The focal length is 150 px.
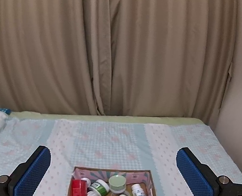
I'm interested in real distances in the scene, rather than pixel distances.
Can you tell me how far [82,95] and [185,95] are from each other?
29.06 inches

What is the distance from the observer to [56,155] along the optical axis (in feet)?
2.239

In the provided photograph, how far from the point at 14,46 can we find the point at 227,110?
1621 millimetres

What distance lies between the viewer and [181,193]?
529 millimetres

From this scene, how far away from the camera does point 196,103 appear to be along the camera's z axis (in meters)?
1.090

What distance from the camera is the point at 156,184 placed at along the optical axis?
1.914ft

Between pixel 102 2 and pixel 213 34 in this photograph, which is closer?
pixel 102 2

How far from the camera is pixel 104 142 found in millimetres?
811

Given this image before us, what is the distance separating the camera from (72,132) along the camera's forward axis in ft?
2.805

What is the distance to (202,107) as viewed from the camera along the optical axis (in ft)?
3.651

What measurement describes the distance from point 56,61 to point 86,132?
1.608 feet

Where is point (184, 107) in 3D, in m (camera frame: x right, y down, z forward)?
(0.496, 0.066, 1.088)

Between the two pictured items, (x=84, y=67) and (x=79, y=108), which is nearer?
(x=84, y=67)

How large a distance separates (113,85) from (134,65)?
0.214 meters

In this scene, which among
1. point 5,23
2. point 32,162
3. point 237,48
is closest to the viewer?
point 32,162

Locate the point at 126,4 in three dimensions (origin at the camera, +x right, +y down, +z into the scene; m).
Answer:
(0.038, -0.552, 0.761)

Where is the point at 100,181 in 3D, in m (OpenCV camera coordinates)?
(-0.080, 0.332, 0.521)

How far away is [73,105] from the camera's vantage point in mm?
1041

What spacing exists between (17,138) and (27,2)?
875mm

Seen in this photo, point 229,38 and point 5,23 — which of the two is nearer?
point 5,23

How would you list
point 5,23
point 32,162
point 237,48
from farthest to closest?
1. point 237,48
2. point 5,23
3. point 32,162

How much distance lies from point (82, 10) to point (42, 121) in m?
0.759

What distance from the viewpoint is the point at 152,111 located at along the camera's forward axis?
41.18 inches
